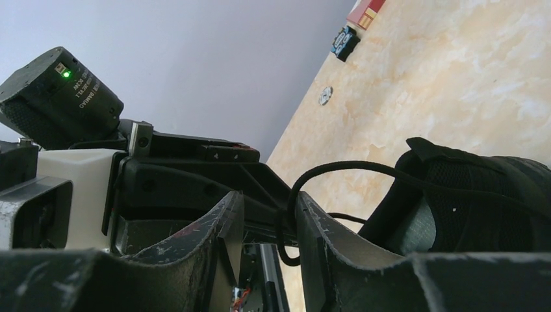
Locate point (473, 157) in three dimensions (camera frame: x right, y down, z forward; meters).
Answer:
(0.108, 0.000, 0.152)

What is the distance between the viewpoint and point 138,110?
0.66m

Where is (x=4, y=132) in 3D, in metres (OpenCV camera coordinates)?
(-0.544, -0.050, 0.558)

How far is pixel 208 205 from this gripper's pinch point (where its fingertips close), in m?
0.04

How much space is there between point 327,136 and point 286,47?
278 mm

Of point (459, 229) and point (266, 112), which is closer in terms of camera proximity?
point (459, 229)

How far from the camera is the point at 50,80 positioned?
0.563 ft

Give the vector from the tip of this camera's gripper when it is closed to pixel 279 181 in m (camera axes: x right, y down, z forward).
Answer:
(0.007, -0.003, 0.056)

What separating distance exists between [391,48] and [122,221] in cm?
41.1

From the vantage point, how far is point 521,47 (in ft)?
0.79

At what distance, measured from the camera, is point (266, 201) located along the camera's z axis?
180 mm

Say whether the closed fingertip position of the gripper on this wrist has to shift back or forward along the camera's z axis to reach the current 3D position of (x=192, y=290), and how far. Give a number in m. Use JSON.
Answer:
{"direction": "back", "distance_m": 0.089}

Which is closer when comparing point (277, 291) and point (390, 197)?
point (390, 197)

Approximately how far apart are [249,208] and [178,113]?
1.900 feet

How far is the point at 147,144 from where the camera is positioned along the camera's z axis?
15.9 centimetres

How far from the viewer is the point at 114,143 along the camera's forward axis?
196mm

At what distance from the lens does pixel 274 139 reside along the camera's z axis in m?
0.75

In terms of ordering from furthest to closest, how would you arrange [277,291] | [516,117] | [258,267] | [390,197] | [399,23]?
[258,267], [277,291], [399,23], [516,117], [390,197]

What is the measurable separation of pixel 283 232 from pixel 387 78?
313mm

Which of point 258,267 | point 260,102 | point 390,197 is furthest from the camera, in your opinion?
point 260,102

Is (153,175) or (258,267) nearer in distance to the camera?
(153,175)

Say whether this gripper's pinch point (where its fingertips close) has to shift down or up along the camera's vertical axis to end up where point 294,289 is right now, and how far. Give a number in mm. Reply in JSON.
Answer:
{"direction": "down", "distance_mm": 172}

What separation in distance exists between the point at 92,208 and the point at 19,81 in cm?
10.6

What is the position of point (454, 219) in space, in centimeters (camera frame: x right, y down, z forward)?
(9.1, 3.1, 14.1)

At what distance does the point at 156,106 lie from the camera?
26.17 inches

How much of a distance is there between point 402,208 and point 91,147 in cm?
22.0

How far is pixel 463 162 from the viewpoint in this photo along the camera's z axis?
14.6cm
